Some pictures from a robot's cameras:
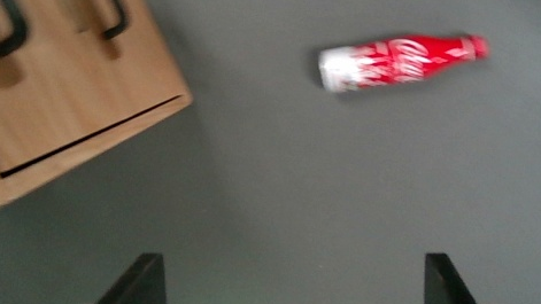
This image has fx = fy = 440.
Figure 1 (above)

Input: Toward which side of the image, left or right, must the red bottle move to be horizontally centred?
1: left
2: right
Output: 1
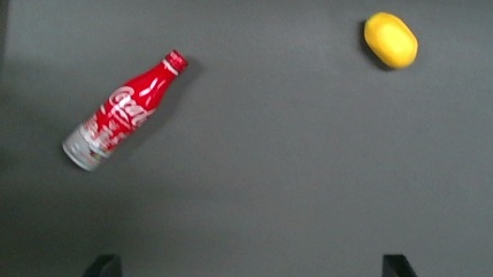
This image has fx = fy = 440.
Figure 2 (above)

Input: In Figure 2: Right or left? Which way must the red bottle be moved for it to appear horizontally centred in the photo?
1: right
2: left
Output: 1
